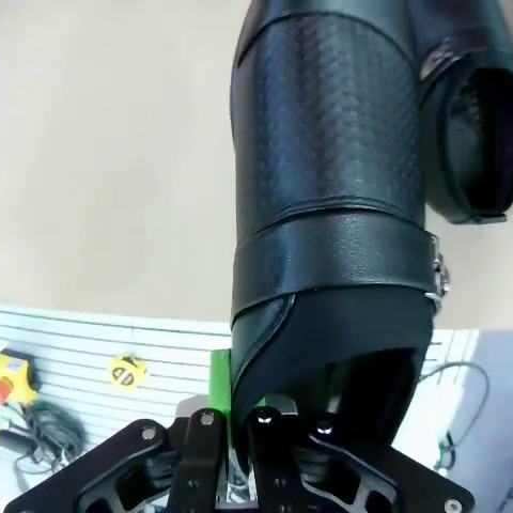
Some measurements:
Estimate the yellow tape measure's real width, not how big it looks in the image. (Unit: cm)
5.6
Report the depth value at the yellow tape measure. (Unit: cm)
59.5
